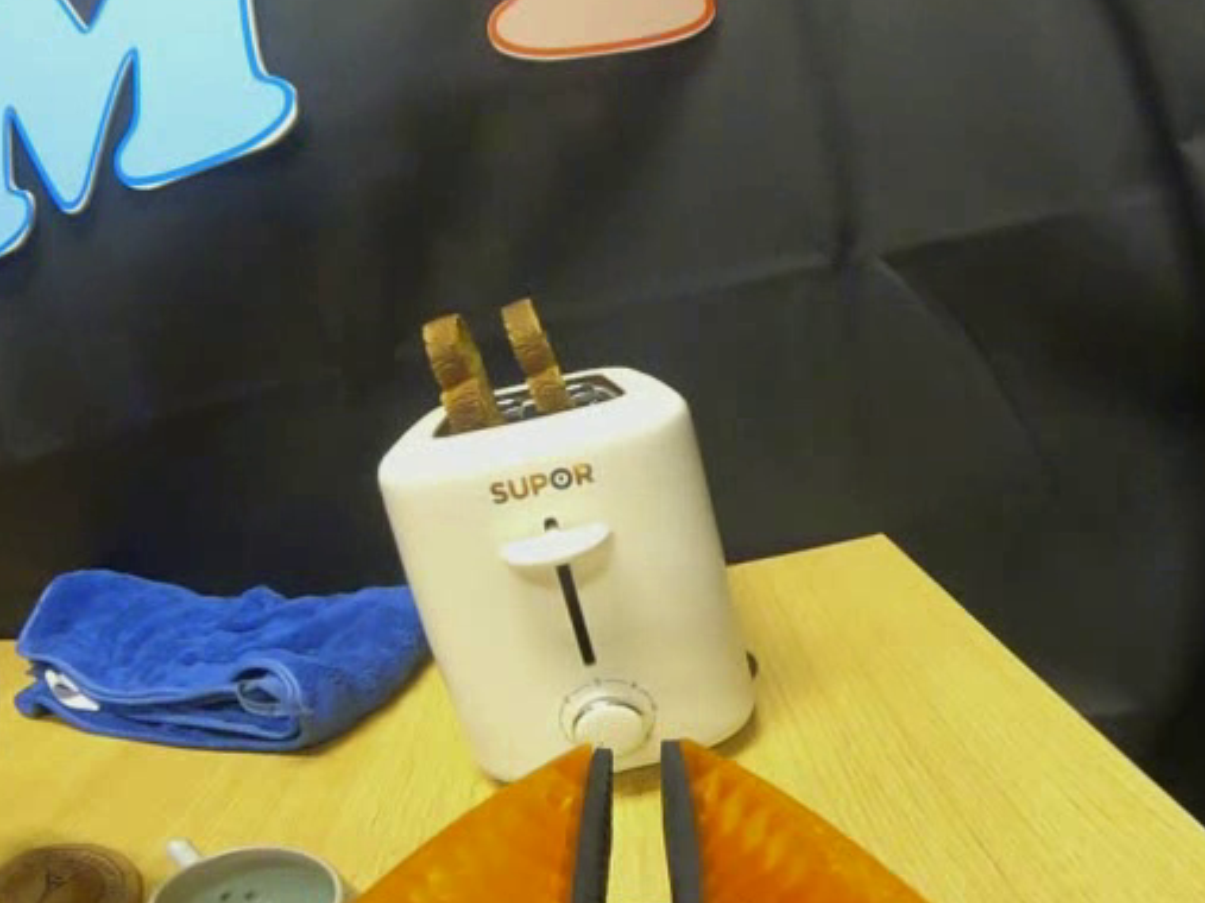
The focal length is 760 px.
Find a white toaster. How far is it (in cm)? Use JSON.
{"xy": [554, 521], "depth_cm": 24.8}
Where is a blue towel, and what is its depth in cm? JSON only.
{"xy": [257, 668], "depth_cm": 33.2}
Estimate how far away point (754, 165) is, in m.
0.470
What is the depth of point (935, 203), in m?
0.439
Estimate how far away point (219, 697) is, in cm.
32.9
